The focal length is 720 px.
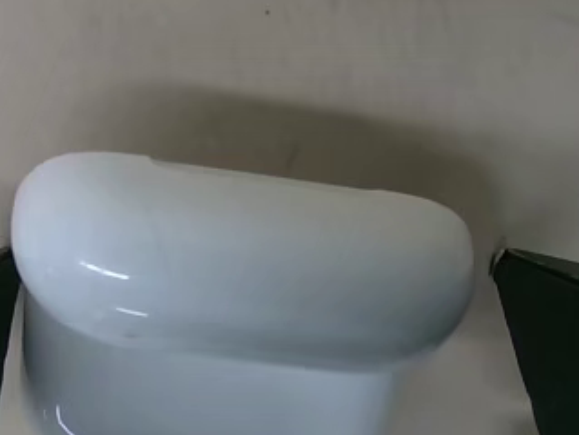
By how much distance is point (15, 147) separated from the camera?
0.089 m

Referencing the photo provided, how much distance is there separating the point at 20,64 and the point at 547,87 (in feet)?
0.217

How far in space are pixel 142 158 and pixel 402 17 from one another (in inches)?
1.42

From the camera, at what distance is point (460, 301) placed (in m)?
0.080

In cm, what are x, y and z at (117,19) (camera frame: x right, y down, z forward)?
(-2.1, -2.4, 8.6)

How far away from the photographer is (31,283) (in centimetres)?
7.6

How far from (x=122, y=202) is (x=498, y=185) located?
51 mm

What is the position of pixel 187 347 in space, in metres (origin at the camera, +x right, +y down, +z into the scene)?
(-0.011, 0.014, 0.077)

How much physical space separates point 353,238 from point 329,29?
28 mm

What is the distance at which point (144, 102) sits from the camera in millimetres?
90

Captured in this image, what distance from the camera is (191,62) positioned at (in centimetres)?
8.8

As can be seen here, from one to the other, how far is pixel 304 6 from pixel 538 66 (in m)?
0.030

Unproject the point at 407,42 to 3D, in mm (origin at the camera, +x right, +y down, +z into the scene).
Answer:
(14, -21, 91)

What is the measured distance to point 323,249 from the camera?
0.075 metres

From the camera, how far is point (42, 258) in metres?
0.074

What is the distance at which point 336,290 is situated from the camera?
0.075m

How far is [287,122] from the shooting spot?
91 mm
